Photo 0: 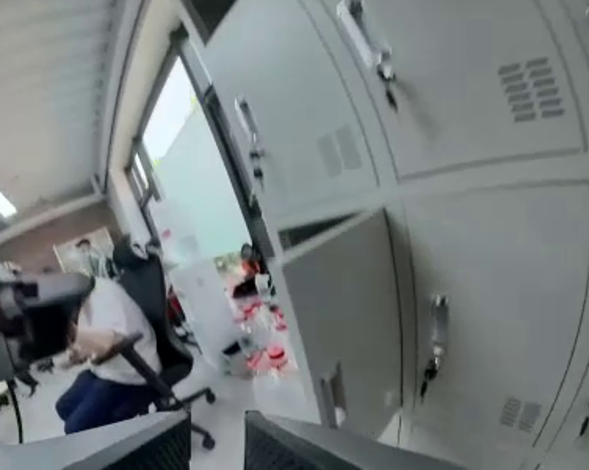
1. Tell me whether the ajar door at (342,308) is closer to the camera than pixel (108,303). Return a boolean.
true
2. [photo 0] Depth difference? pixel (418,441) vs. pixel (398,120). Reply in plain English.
80 mm more distance.
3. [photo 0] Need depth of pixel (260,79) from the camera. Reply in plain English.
Around 470 mm.
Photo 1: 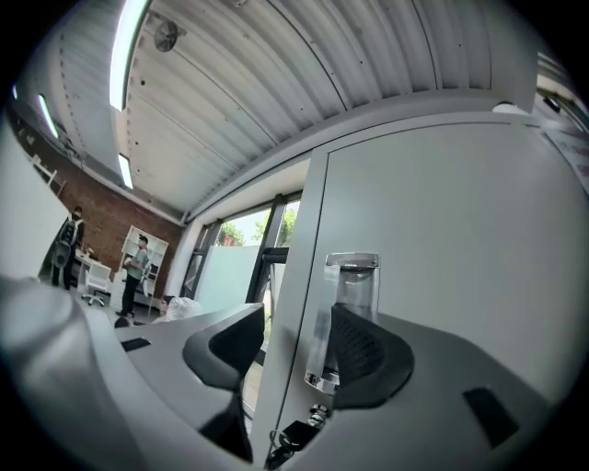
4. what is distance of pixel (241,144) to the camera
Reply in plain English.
Looks like 1291 mm.
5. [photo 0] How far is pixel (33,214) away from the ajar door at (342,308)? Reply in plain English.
Estimated: 5065 mm.
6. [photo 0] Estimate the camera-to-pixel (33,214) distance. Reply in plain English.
Somewhere near 2611 mm.
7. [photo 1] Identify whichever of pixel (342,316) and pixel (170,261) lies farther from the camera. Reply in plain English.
Pixel (170,261) is deeper.
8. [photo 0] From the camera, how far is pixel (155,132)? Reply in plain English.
Close to 2485 mm.
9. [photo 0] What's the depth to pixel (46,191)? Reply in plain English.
2730 mm or so.
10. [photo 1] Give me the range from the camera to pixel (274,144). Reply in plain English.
1252 mm or so.
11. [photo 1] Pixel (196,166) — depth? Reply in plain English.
About 1690 mm from the camera.
